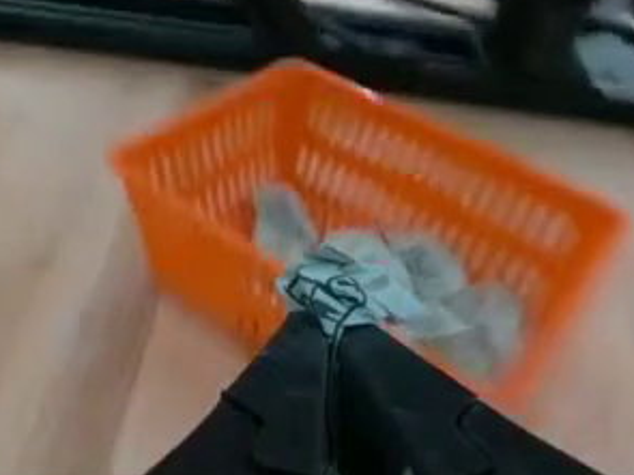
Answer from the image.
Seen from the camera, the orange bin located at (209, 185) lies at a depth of 27.2 cm.
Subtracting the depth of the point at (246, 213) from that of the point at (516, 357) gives -4.6 cm.
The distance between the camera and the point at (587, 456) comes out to 23.9 cm.
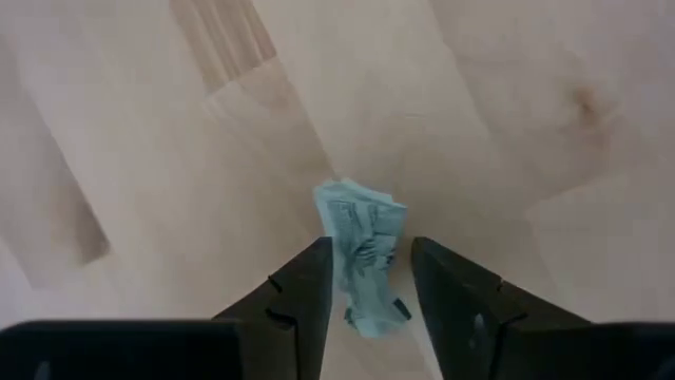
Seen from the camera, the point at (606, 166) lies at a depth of 9.5 cm.
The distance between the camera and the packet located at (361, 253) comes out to 10.9 cm.
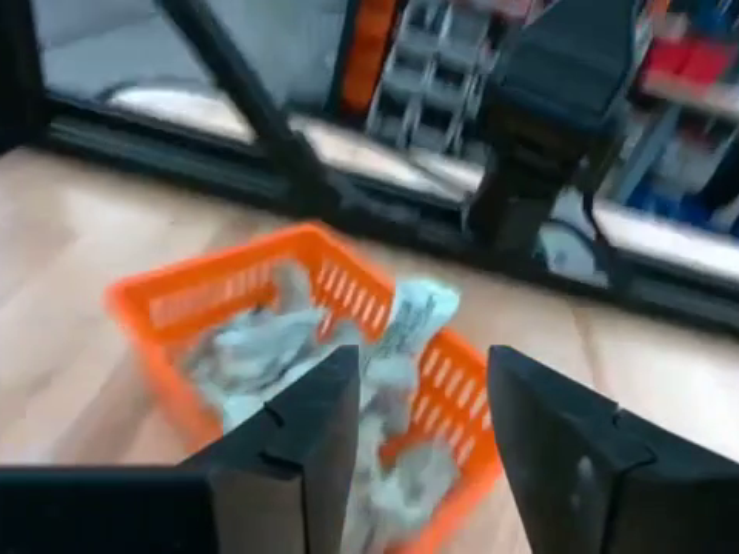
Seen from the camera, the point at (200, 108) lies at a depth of 43.8 cm.
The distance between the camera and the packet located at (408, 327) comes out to 22.0 cm.
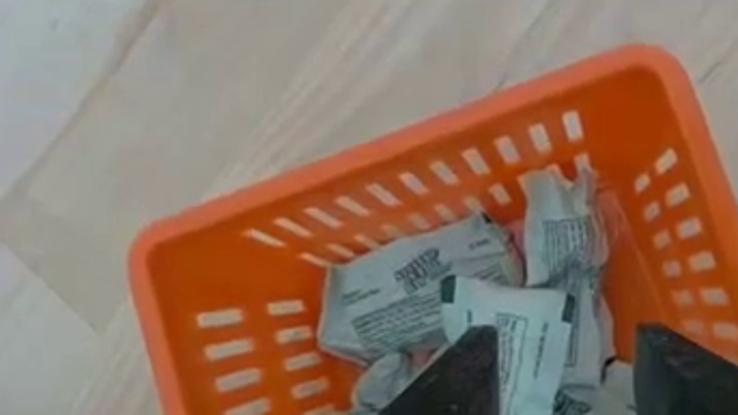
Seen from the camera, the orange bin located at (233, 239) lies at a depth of 15.3 cm.
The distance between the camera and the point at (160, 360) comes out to 14.6 cm.
